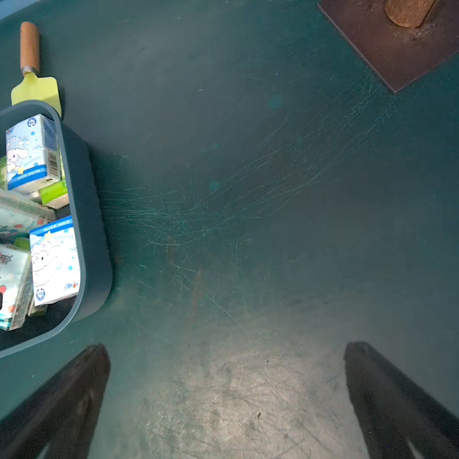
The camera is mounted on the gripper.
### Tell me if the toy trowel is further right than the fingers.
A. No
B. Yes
A

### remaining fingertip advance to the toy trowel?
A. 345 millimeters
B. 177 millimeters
A

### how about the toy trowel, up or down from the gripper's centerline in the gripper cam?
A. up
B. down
A

